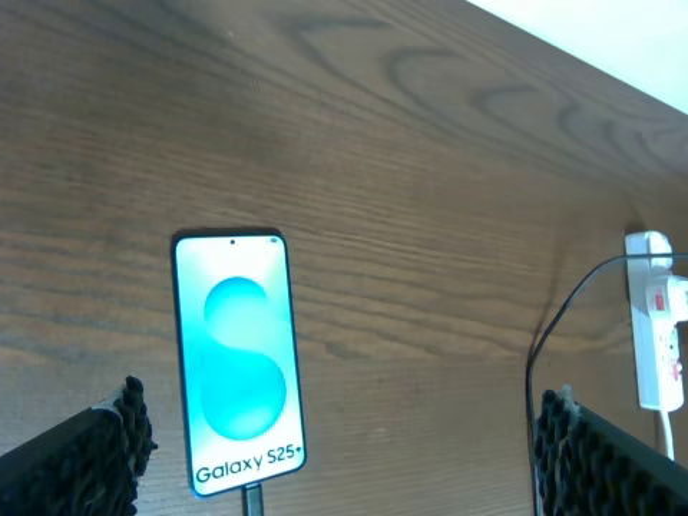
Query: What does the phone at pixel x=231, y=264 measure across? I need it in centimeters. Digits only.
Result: 7.4
